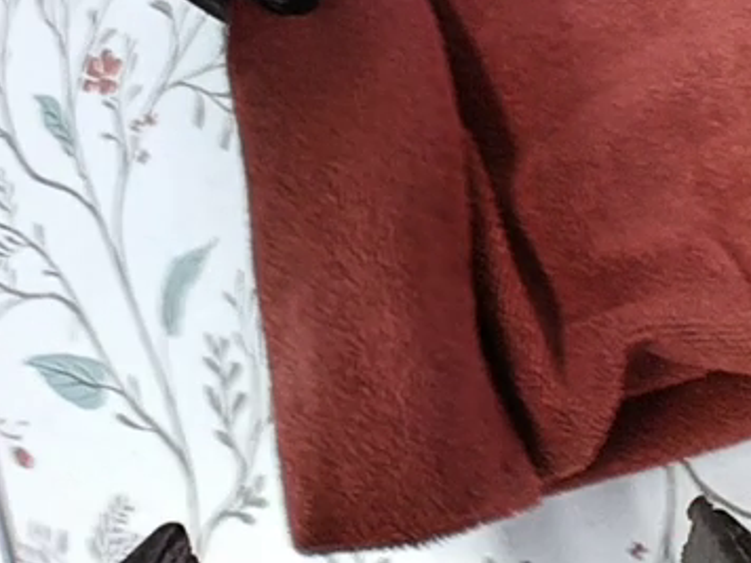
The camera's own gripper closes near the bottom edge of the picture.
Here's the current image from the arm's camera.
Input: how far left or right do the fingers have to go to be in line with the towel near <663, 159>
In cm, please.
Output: right 4.9 centimeters
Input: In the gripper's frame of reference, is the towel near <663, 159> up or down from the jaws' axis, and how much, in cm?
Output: up 2.9 centimeters
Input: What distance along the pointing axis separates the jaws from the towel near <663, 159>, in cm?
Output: approx. 7.7 centimeters
